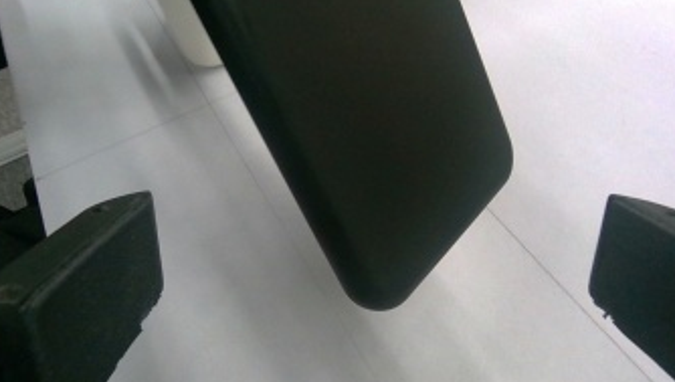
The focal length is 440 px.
Prompt: camera to pixel (516, 304) distance pls
Response: 19 cm

Prompt: camera to pixel (629, 354) distance pls
Response: 18 cm

Prompt: camera to pixel (61, 261) distance pls
Response: 6 cm

Prompt: camera to pixel (199, 318) distance pls
Response: 20 cm

Prompt: camera to pixel (310, 265) distance pls
Response: 21 cm

Prompt: camera to pixel (490, 29) distance pls
Response: 30 cm

